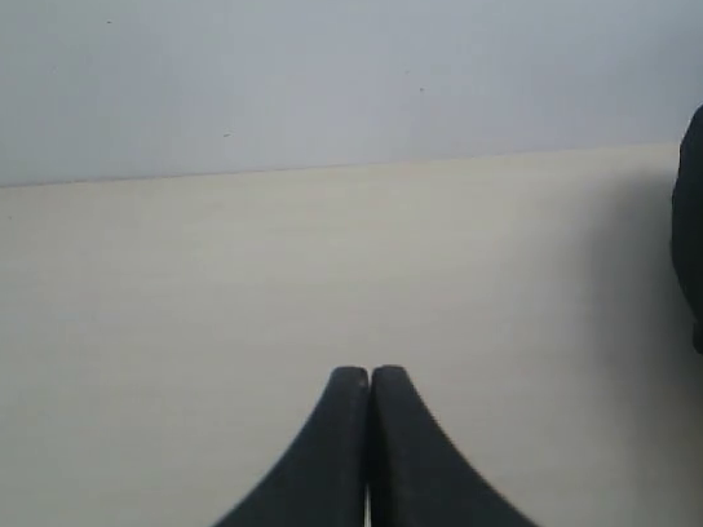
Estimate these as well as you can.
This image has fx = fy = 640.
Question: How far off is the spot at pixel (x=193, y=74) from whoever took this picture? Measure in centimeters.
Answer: Around 63.5 cm

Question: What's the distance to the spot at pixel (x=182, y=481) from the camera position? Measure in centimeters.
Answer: Around 35.2 cm

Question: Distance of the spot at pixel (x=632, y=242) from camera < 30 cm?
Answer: No

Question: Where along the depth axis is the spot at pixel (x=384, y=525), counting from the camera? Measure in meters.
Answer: Around 0.088 m

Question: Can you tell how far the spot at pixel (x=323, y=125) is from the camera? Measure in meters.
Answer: Around 0.670 m

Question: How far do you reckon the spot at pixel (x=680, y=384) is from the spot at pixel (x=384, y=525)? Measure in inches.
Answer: Around 14.2 in

